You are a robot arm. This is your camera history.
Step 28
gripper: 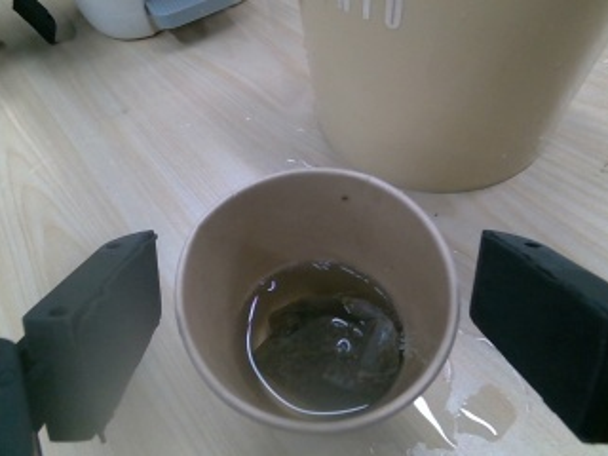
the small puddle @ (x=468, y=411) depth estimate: 16.2 centimeters.
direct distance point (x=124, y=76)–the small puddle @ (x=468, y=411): 30.7 centimeters.
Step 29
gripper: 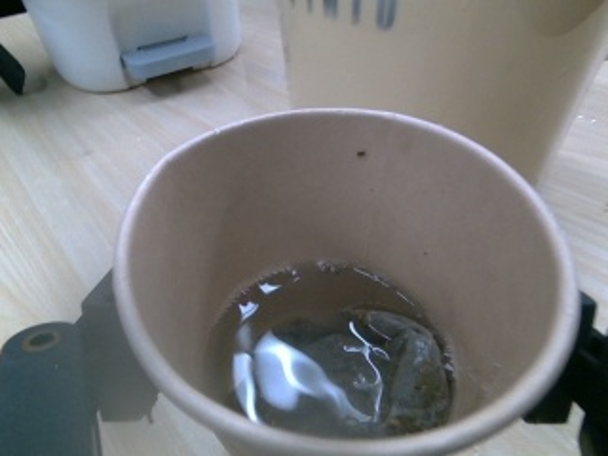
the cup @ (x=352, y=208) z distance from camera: 12.6 centimeters.
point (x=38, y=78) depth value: 34.5 centimeters.
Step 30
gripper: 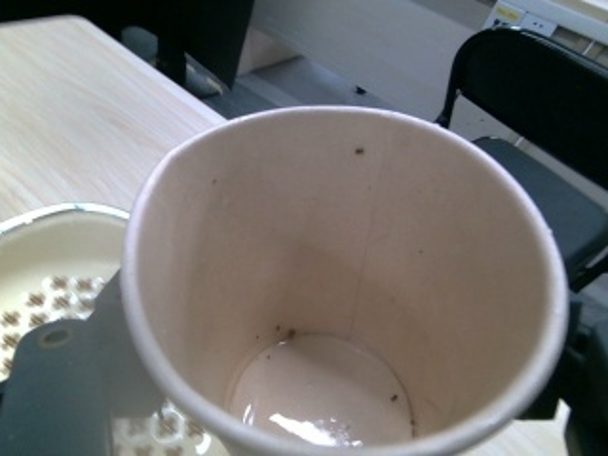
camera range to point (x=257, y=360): 16.2 centimeters.
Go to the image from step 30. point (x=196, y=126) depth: 47.9 centimeters.
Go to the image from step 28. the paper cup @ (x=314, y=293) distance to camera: 15.9 centimeters.
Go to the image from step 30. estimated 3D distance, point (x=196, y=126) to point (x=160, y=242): 42.7 centimeters.
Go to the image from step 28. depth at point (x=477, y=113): 17.6 centimeters.
